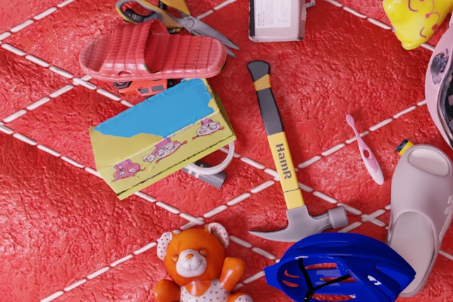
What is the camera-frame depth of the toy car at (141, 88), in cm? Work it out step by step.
Edge pixels: (113, 86), (176, 82)
Real size parallel to the image plane ≈ 10.9 cm
Size in the image = √((176 - 113)² + (86 - 82)²) = 63 px
Focal length ≈ 650 px
Distance = focal length × real size / size in the image = 650 × 10.9 / 63 = 112.5 cm
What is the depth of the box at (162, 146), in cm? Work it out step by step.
Edge pixels: (97, 170), (223, 106)
Real size parallel to the image plane ≈ 23.3 cm
Size in the image = √((223 - 97)² + (170 - 106)²) = 141 px
Distance = focal length × real size / size in the image = 650 × 23.3 / 141 = 107.4 cm
